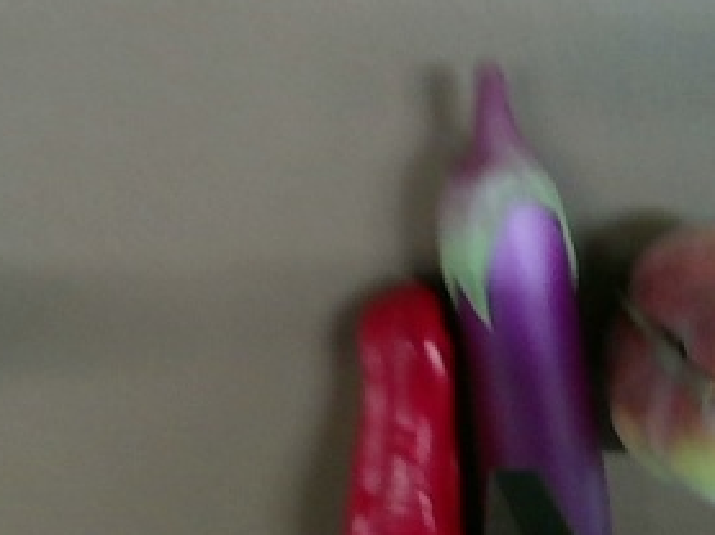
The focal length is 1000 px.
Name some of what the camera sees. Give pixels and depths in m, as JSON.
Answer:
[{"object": "chili", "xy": [410, 507], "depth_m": 0.306}]

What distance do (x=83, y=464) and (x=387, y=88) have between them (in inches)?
6.04

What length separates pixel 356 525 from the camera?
0.31 metres

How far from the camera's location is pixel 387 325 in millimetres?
301

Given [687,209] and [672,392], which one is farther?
[687,209]

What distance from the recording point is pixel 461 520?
0.32 m

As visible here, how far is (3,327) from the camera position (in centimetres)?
30.6

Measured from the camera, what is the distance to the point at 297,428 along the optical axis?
1.079 ft

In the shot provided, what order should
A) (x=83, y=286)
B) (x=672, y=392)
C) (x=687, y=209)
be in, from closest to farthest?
1. (x=672, y=392)
2. (x=83, y=286)
3. (x=687, y=209)

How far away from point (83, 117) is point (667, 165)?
0.18 meters

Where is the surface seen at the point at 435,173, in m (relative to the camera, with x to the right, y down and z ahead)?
(0.024, -0.030, 0.312)

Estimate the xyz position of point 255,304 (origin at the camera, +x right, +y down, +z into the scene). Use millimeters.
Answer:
(-32, 11, 315)

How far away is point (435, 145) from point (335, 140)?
0.03m

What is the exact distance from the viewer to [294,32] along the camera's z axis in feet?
0.96

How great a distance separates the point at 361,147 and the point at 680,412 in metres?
0.12

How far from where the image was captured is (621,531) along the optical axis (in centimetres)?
35.5

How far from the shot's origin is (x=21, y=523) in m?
0.32

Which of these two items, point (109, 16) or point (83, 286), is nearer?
point (109, 16)
